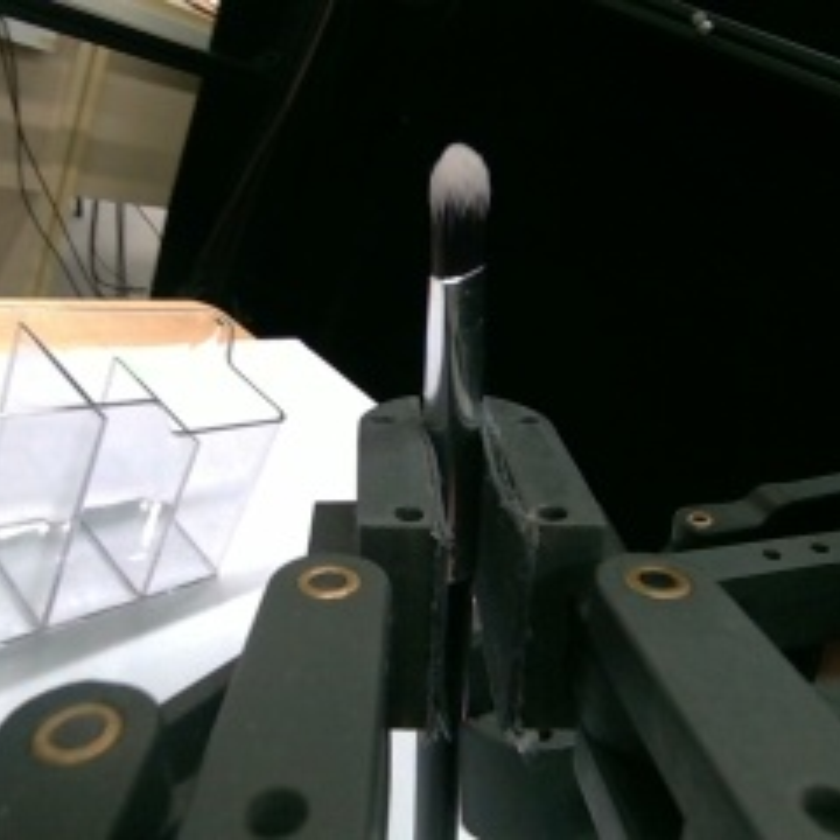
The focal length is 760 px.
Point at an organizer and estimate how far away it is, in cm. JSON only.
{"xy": [78, 425], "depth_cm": 22.4}
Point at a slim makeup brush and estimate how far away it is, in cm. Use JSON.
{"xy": [460, 176], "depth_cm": 8.7}
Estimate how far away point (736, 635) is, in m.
0.064
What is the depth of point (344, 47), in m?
1.221
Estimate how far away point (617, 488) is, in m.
1.014
